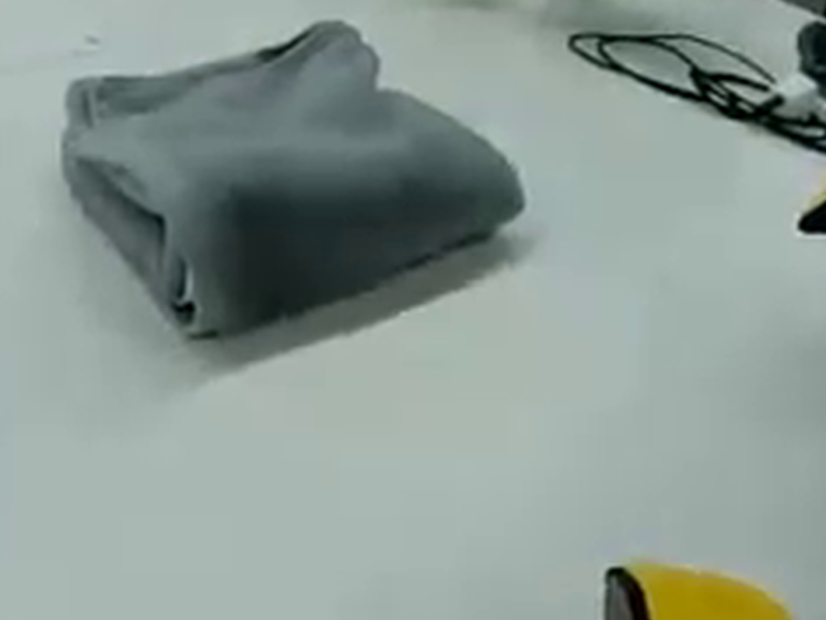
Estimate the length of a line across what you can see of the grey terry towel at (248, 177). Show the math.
Physical span ≈ 17.3 cm
Endpoints: (99, 225), (443, 115)
Span in the image = √((443 − 99)² + (225 − 115)²) = 361 px
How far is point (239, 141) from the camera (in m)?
0.309
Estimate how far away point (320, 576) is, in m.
0.202
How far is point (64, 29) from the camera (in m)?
0.580
